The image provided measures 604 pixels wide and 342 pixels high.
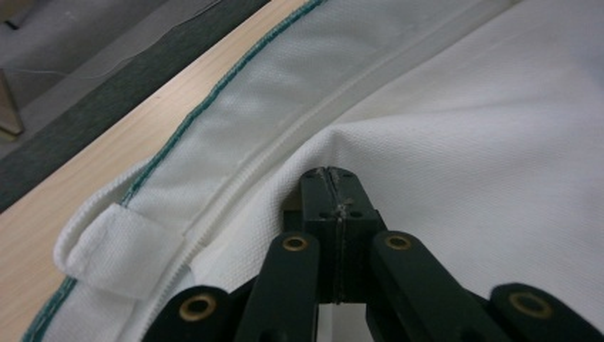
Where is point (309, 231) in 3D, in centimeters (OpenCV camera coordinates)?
(0.2, 1.6, 8.2)

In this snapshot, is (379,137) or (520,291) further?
(379,137)

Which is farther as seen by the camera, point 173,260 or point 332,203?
point 173,260

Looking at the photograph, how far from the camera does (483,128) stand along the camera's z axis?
0.547ft

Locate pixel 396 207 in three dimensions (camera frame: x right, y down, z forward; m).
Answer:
(0.052, 0.020, 0.171)

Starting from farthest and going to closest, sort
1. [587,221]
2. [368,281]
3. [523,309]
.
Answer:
[587,221]
[368,281]
[523,309]

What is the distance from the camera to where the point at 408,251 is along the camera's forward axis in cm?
6.8

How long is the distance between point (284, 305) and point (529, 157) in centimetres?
17.6

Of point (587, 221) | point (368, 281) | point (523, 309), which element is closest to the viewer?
point (523, 309)

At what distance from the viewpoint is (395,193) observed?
0.560 ft

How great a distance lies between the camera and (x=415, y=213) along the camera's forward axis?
0.169 meters

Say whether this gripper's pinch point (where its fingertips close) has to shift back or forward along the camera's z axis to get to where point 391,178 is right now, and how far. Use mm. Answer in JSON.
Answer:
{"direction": "forward", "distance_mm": 57}

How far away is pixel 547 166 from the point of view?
17.1 centimetres

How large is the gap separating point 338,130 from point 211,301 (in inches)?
4.86

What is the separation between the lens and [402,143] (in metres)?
0.168

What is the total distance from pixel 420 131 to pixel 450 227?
0.054m

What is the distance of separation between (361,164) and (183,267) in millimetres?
124

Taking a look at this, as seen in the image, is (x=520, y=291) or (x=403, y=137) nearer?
(x=520, y=291)

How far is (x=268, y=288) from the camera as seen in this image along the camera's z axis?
5.9 cm

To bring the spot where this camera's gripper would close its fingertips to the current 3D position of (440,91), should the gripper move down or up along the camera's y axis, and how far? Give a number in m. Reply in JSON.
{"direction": "up", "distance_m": 0.056}

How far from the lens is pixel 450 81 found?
19.0 centimetres

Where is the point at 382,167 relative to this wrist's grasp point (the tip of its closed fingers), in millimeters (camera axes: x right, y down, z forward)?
(35, -10, 57)

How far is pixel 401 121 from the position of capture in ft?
0.565

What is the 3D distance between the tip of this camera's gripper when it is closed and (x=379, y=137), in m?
0.069

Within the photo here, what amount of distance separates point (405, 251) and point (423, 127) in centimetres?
11.9

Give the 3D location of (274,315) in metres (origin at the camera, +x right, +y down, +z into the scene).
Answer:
(-0.005, 0.025, 0.053)
